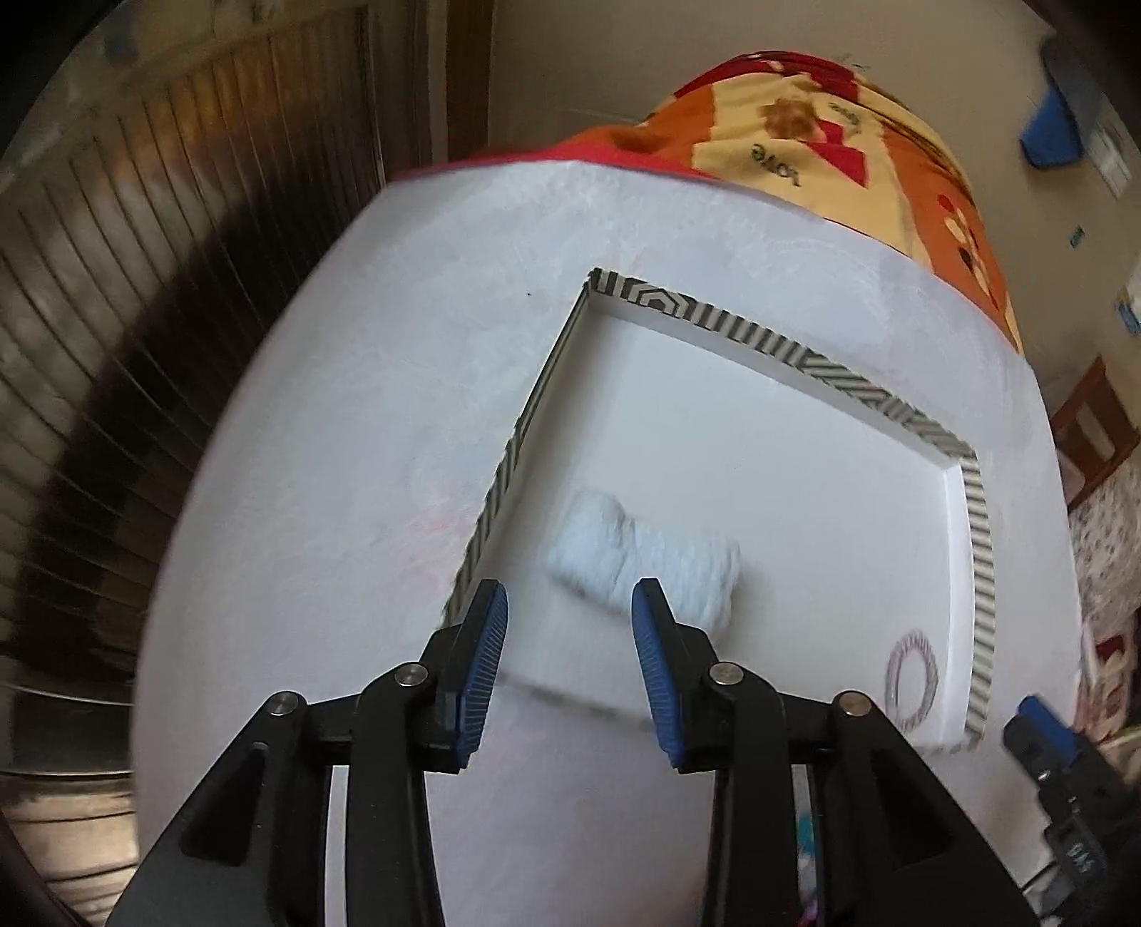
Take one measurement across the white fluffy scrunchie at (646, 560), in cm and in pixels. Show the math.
Real size ≈ 7.8 cm
Edges: (555, 531), (731, 597)
Size in the image = √((731 - 555)² + (597 - 531)²) = 188 px
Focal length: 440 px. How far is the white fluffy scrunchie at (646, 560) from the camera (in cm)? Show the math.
Depth = focal length × real size / size in the image = 440 × 7.8 / 188 = 18.3 cm
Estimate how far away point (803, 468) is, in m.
0.244
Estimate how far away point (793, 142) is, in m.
0.276
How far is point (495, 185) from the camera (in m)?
0.278
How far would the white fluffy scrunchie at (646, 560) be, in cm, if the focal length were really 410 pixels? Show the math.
Depth = focal length × real size / size in the image = 410 × 7.8 / 188 = 17.0 cm
